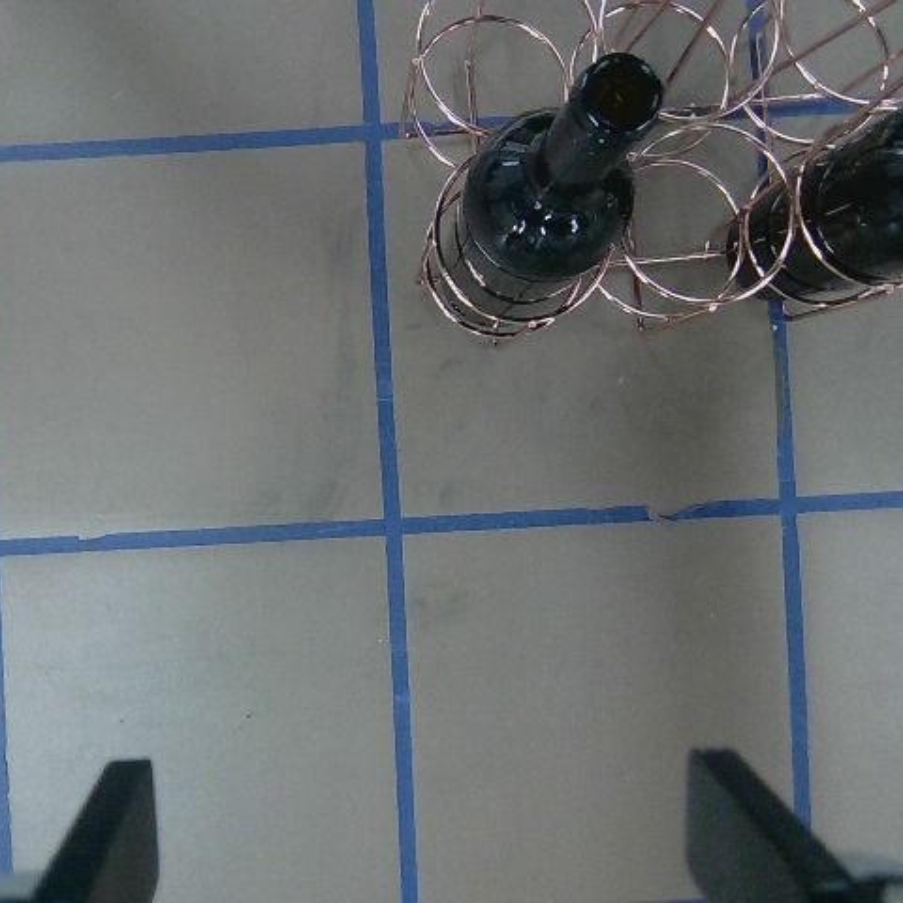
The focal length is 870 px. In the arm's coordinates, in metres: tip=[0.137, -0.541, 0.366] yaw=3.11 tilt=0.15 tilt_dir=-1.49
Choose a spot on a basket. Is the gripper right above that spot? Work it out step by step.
Basket: pixel (648, 224)
Spot straight below the gripper: (384, 584)
Error right in the picture ≈ 0.161 m
Error up in the picture ≈ 0.212 m
Picture right, in the arm's axes = (cos(yaw), sin(yaw)) = (cos(3.11), sin(3.11)) = (-1.000, 0.032)
Picture up, in the arm's axes = (-sin(yaw), cos(yaw)) = (-0.032, -1.000)
Move = error right * picture right + error up * picture up = 0.161 * (-1.000, 0.032) + 0.212 * (-0.032, -1.000) = (-0.168, -0.207) m
Goal = tip + move = (0.137, -0.541) + (-0.168, -0.207) = (-0.031, -0.748) m
Distance to move = sqrt((-0.168)^2 + (-0.207)^2) = 0.267 m
Lined up (within 0.02 m)? 0.267 >= 0.02, so no
